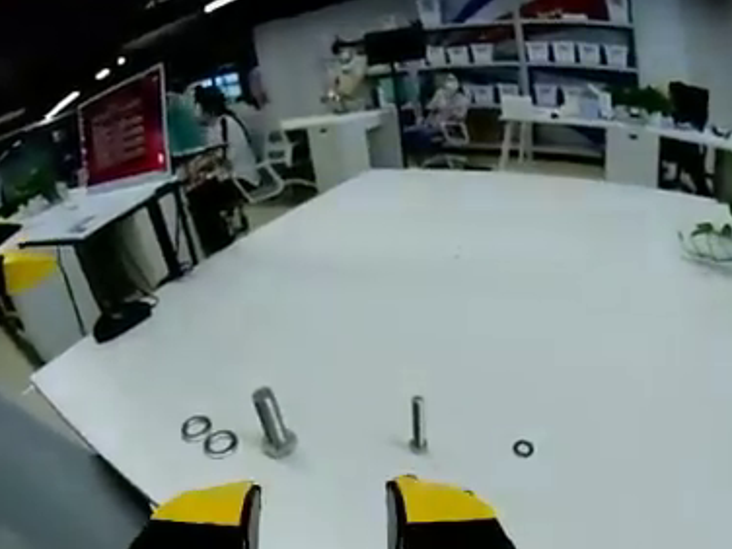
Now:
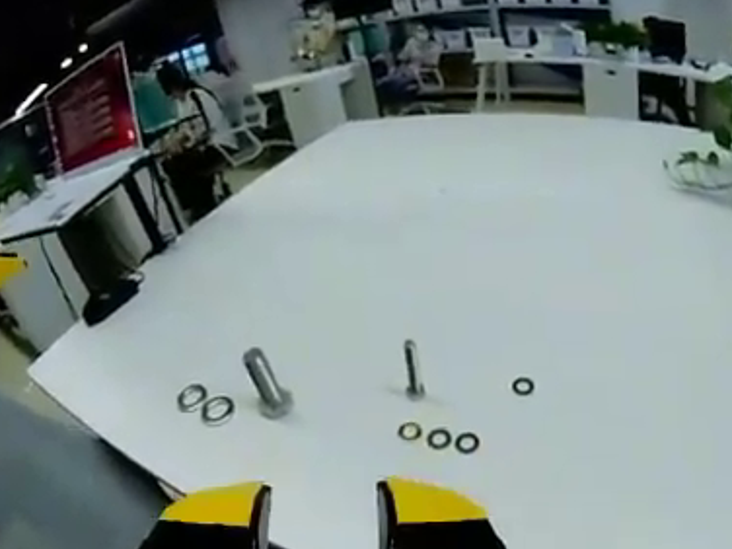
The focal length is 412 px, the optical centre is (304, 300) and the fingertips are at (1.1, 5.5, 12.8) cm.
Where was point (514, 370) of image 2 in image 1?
[515, 432]
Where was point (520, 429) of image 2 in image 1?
[518, 488]
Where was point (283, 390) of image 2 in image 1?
[288, 431]
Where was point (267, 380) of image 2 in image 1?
[274, 420]
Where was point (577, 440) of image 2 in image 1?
[570, 503]
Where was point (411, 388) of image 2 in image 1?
[414, 442]
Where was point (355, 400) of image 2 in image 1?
[358, 447]
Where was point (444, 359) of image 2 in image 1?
[449, 415]
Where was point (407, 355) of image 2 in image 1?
[414, 409]
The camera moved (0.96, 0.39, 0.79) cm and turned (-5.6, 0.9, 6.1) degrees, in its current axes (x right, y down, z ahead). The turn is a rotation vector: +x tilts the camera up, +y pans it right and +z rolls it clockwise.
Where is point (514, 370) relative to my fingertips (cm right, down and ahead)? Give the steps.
Match in image 1: (515, 432)
Lens distortion: too large to triangulate
Depth by eye ~ 32.8 cm
Right of the camera ~ 18.7 cm
Down from the camera ~ 6.2 cm
From the fingertips = (right, down, depth) - fingertips = (18.7, 6.2, 32.8) - (1.1, 5.5, 12.8) = (17.6, 0.7, 20.0) cm
Would closing now pinch that exact spot? no
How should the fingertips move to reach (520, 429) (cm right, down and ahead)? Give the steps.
Match in image 1: (518, 488)
Lens distortion: too large to triangulate
Depth by eye ~ 28.0 cm
Right of the camera ~ 17.0 cm
Down from the camera ~ 10.1 cm
From the fingertips = (right, down, depth) - fingertips = (17.0, 10.1, 28.0) - (1.1, 5.5, 12.8) = (15.9, 4.6, 15.2) cm
Would closing now pinch that exact spot? no
